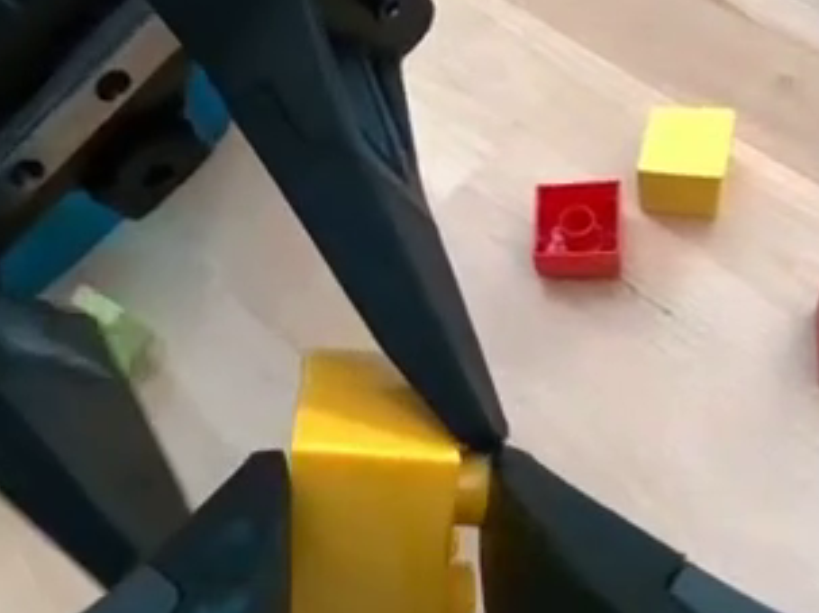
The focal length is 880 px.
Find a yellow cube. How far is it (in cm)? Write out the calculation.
Position in the image: (687, 133)
Opposite edges: (681, 215), (688, 108)
Span in pixels = √((688 − 681)² + (215 − 108)²) = 107 px
Actual span ≈ 4.0 cm
Distance = focal length × actual span ÷ span in pixels = 880 × 4.0 ÷ 107 = 32.9 cm
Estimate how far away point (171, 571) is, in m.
0.071
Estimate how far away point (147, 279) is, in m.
0.429
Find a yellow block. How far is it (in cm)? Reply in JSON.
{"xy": [387, 484], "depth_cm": 9.8}
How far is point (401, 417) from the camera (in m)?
0.106
